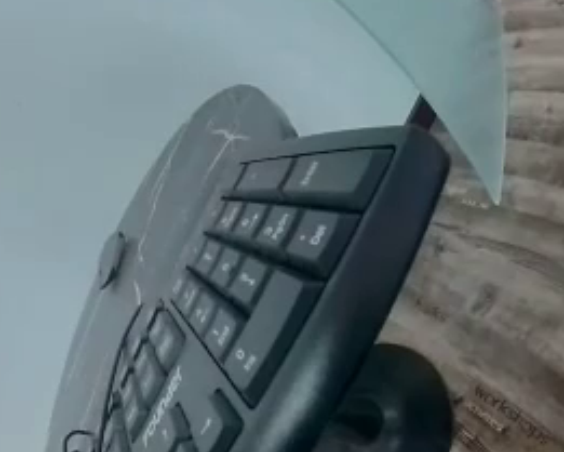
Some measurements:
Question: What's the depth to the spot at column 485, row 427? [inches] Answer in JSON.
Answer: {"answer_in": 23.0}

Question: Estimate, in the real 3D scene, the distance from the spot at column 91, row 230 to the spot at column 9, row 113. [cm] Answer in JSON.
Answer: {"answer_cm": 33.3}

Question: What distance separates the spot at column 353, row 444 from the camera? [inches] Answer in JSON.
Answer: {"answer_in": 28.3}

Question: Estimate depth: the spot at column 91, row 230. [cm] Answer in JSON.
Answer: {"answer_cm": 71.7}

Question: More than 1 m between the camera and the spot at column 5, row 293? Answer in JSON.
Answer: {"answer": false}

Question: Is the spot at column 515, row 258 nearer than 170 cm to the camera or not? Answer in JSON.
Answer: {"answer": true}

